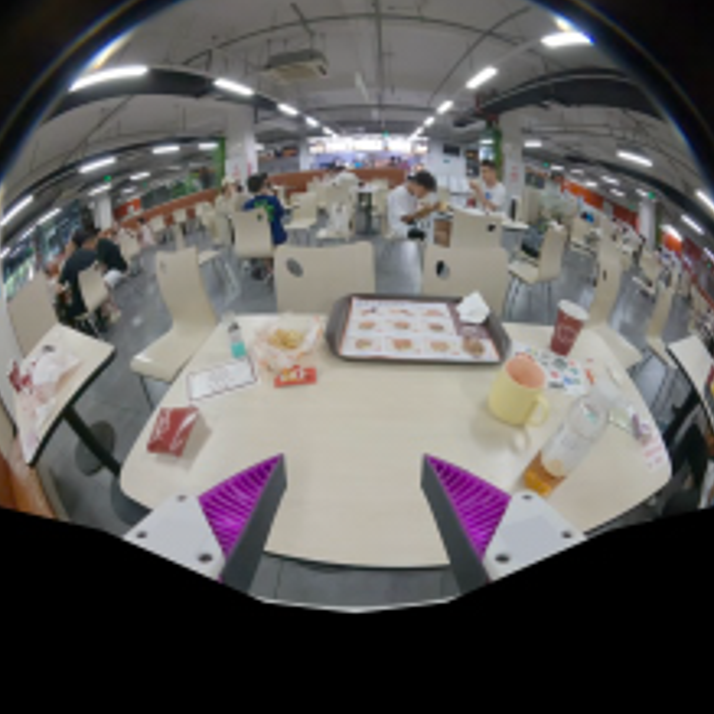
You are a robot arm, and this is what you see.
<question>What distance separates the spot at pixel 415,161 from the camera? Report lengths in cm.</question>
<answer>I'd estimate 625.1 centimeters.</answer>
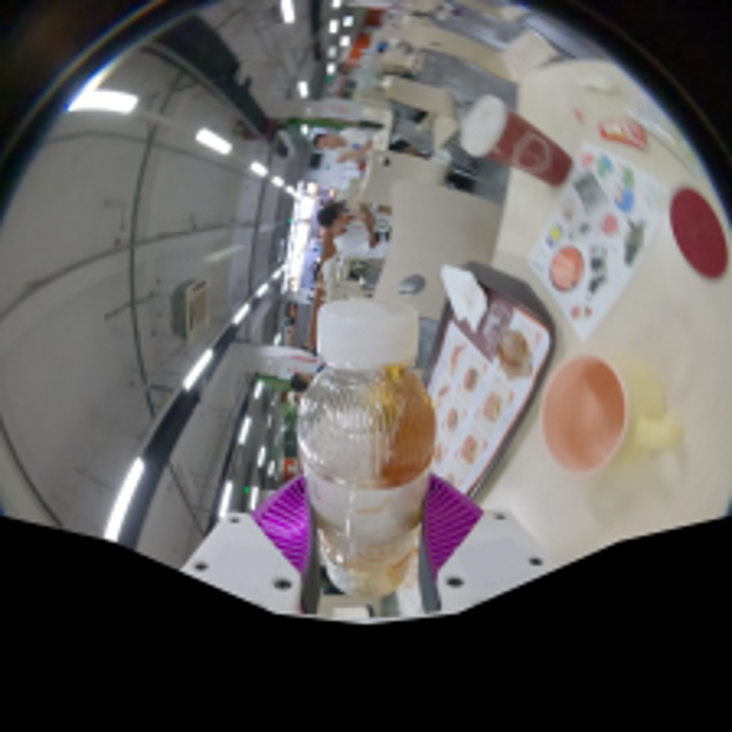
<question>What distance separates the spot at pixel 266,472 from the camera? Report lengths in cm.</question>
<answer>I'd estimate 675.1 centimeters.</answer>
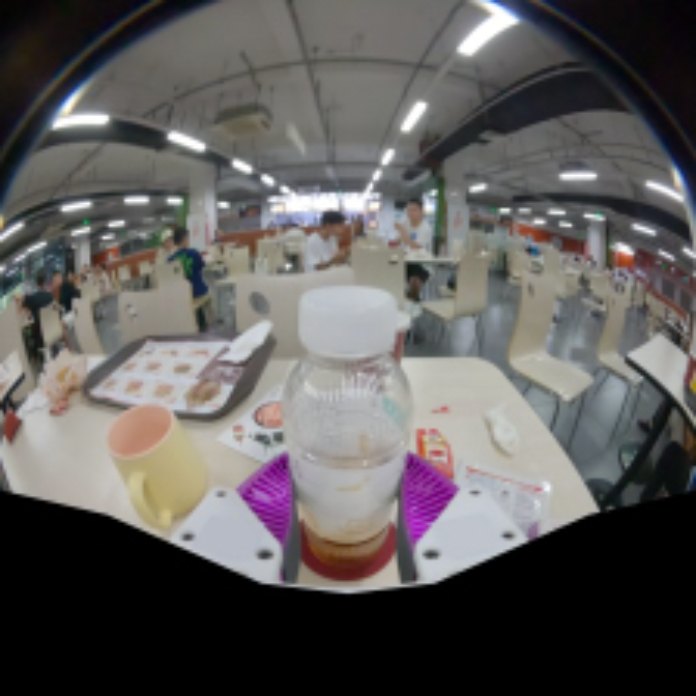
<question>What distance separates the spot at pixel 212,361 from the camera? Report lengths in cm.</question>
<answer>I'd estimate 48.8 centimeters.</answer>
